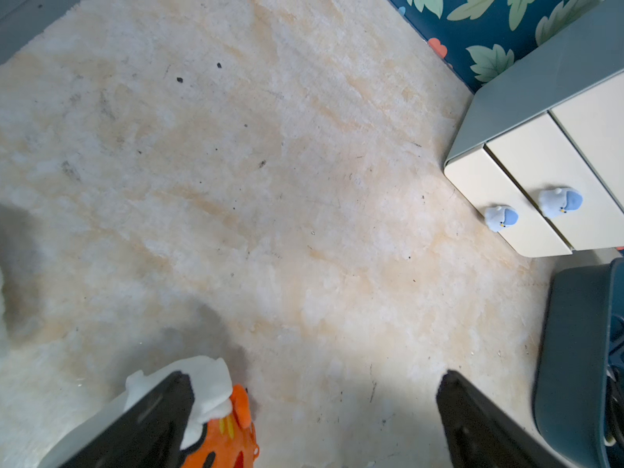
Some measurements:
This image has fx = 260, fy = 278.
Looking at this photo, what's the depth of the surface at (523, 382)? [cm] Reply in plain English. The depth of the surface at (523, 382) is 30.3 cm.
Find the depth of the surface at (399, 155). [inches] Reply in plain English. In camera coordinates, the surface at (399, 155) has a depth of 11.3 in.
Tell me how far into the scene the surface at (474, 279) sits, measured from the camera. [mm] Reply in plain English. From the lens, the surface at (474, 279) is about 300 mm away.
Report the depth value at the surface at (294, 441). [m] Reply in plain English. Seen from the camera, the surface at (294, 441) lies at a depth of 0.198 m.
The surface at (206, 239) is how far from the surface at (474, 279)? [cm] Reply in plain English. Measured point to point, the surface at (474, 279) and the surface at (206, 239) are 29.1 cm apart.
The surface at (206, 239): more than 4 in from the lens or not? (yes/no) Yes.
